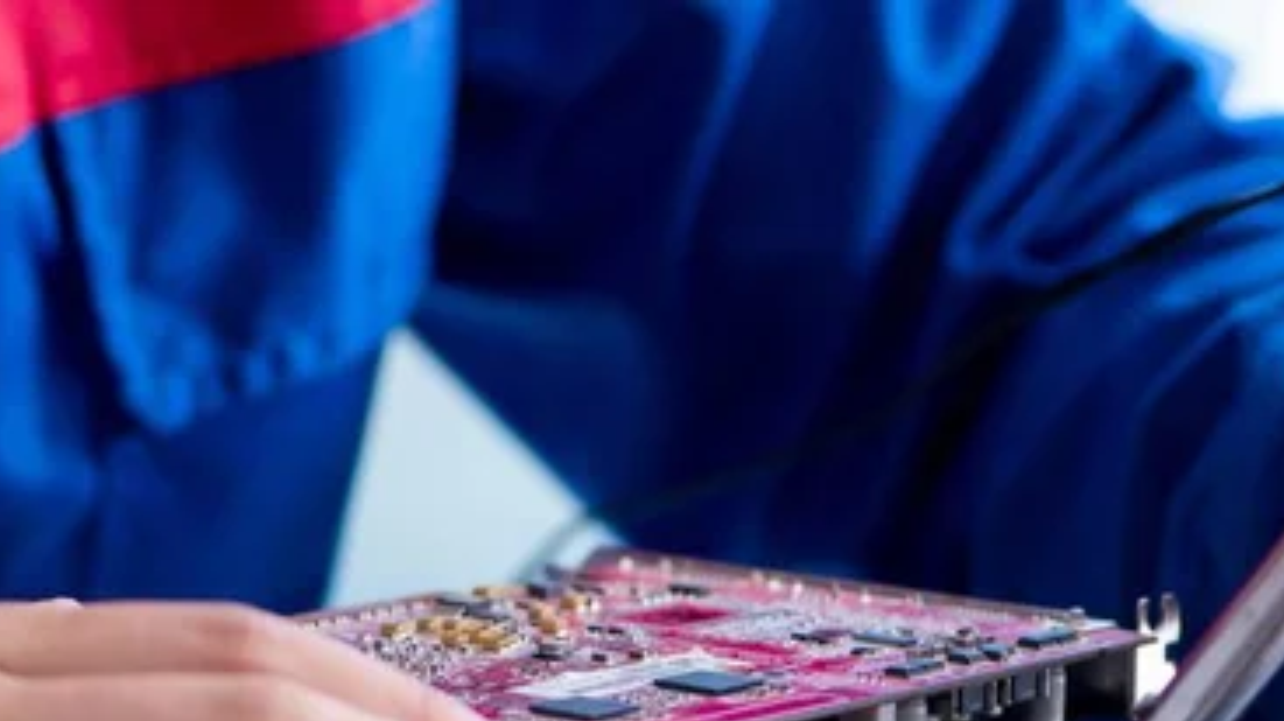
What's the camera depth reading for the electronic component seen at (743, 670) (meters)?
About 0.650 meters.

